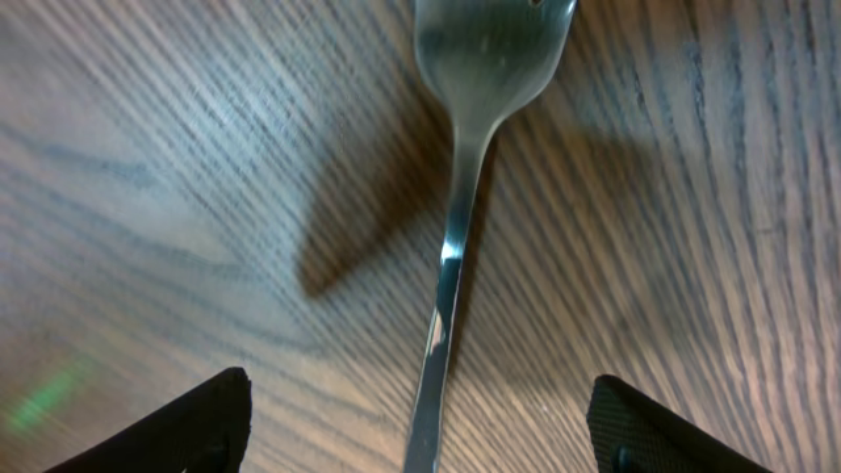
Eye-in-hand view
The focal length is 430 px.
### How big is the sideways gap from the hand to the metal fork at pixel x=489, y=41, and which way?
About 12 millimeters right, I think.

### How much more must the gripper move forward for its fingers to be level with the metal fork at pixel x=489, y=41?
7 millimeters from the fingertips.

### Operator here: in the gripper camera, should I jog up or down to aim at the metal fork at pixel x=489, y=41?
Move up in the image.

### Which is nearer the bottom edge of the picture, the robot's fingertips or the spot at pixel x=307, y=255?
The robot's fingertips are closer to the bottom edge than the spot at pixel x=307, y=255.

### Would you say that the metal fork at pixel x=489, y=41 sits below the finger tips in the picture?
No.

